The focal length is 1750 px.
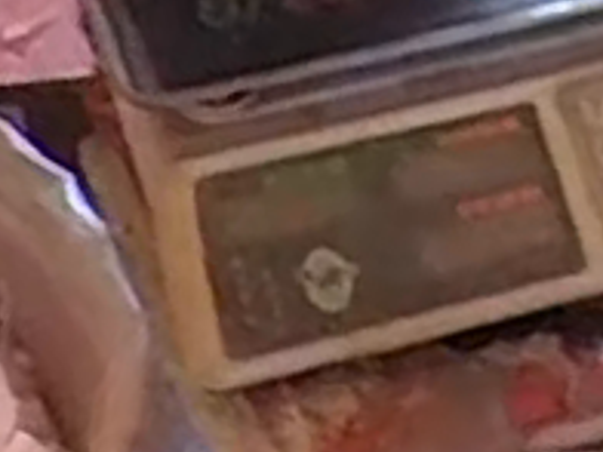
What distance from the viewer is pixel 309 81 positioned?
2.621 ft

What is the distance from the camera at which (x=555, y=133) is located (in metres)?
0.792

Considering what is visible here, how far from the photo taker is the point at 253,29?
0.834 m

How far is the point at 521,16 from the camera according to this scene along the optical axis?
814 millimetres

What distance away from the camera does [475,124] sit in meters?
0.795

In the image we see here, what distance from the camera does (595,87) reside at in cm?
79.6

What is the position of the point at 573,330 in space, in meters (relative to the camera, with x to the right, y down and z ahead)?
(0.122, 0.047, 0.779)

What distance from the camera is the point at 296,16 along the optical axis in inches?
32.86

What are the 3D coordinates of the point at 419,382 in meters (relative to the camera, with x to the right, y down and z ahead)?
(0.052, 0.069, 0.767)

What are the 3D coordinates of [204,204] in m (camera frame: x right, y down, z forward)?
(-0.042, -0.010, 0.771)

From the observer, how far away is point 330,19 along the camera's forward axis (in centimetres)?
82.7

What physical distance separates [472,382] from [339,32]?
0.586 ft

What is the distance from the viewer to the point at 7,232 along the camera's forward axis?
117.3 centimetres

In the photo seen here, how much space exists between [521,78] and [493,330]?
0.390ft
